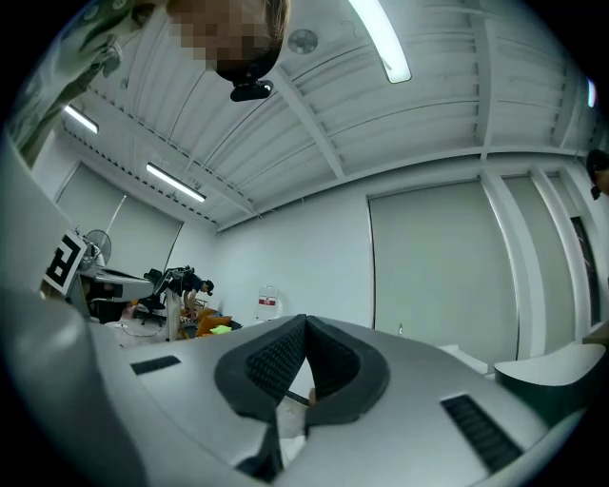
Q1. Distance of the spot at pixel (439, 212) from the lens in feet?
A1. 4.0 ft

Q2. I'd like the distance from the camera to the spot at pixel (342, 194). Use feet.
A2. 6.2 ft

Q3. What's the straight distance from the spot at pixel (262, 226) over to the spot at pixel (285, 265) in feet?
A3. 3.6 ft

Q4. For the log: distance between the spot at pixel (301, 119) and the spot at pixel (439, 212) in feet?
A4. 5.6 ft

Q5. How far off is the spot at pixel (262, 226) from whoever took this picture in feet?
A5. 8.6 ft

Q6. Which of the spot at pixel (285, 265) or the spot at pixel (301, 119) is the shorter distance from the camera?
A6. the spot at pixel (301, 119)

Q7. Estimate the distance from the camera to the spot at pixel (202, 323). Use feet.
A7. 5.1 ft

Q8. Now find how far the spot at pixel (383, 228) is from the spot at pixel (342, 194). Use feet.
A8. 2.5 ft

